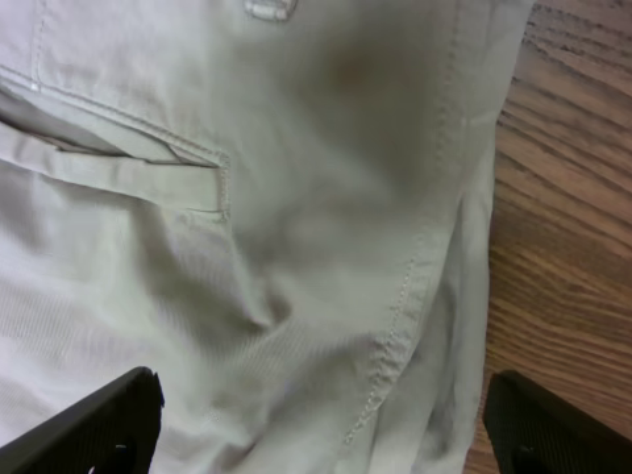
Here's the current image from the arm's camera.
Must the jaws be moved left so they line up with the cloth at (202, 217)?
yes
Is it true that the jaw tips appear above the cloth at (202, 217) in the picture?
no
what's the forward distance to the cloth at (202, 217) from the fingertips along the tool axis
8 centimeters
